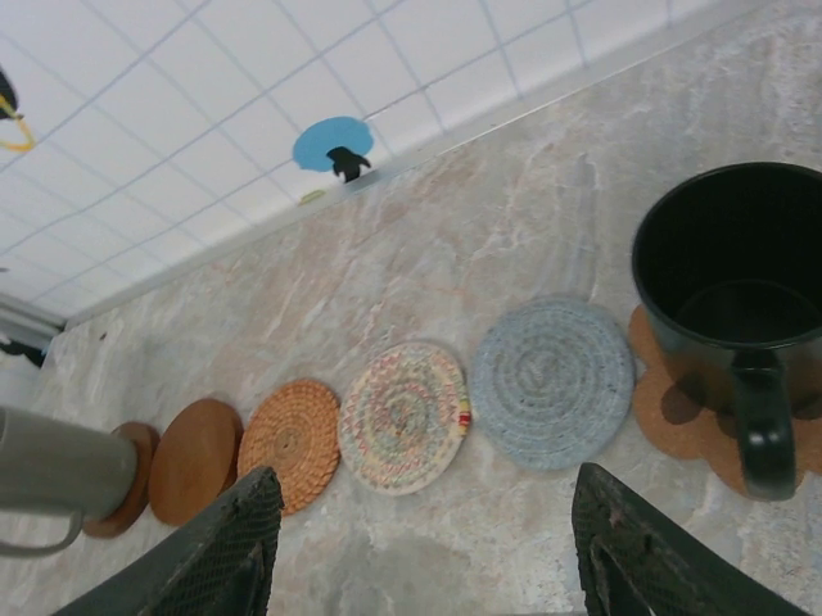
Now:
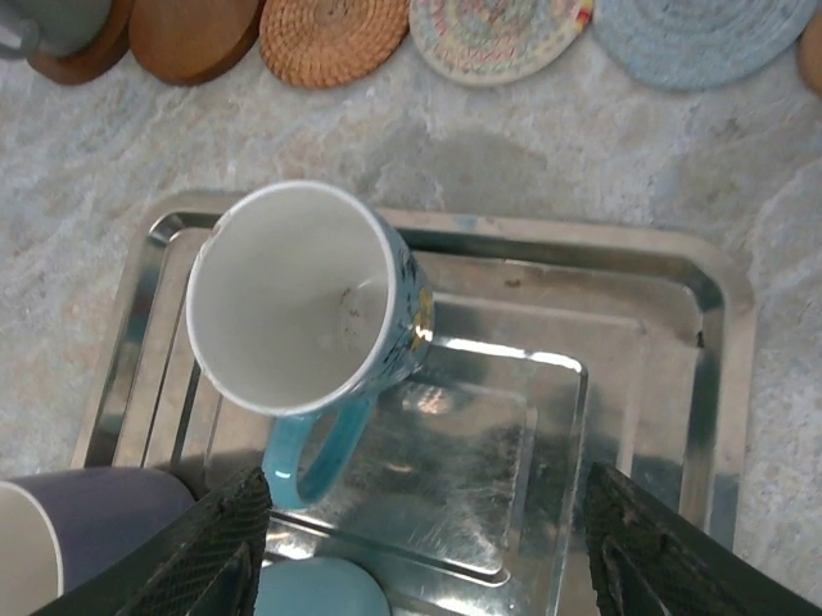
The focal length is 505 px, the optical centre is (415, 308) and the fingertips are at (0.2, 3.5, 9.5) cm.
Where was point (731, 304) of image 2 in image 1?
out of view
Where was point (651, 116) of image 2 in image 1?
[542, 496]
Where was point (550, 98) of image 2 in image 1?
[459, 493]
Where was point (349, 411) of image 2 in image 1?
out of view
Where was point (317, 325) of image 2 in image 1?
out of view
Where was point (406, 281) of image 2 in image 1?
out of view
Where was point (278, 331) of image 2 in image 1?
out of view
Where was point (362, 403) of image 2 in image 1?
out of view
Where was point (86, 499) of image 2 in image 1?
out of view
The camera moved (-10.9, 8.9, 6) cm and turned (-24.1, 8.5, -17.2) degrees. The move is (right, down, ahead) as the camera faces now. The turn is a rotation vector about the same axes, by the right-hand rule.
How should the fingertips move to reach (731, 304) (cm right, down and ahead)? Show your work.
Match in image 1: out of view, so can't triangulate
Depth ≈ 22.2 cm
Right of the camera ≈ 14.1 cm
Down from the camera ≈ -0.2 cm
Offset = (right, down, depth) − fingertips = (14.1, -0.2, 22.2) − (0.2, 3.5, 9.5) = (13.9, -3.7, 12.7) cm
Would closing now pinch that exact spot? no
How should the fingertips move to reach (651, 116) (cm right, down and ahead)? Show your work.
Match in image 1: (542, 496)
Lens distortion: small
Corrected for the turn = (542, 496) rotated by (24.1, -8.5, 17.2) degrees = (434, 292)
Disparity in x = 434 − 651 = -217 px
Pixels from centre = 434 − 415 = 19 px
Depth = (focal length × move right − pixels from centre × move ahead) / disparity = (505 × (-10.9) − 19 × 6) / (-217) = (-5504.5 − 114) / (-217) = -5618.5 / (-217) = 25.9 cm
Right of the camera ≈ 12.3 cm
Down from the camera ≈ -10.0 cm
Offset = (right, down, depth) − fingertips = (12.3, -10.0, 25.9) − (0.2, 3.5, 9.5) = (12.1, -13.5, 16.4) cm
Would closing now pinch that exact spot? no
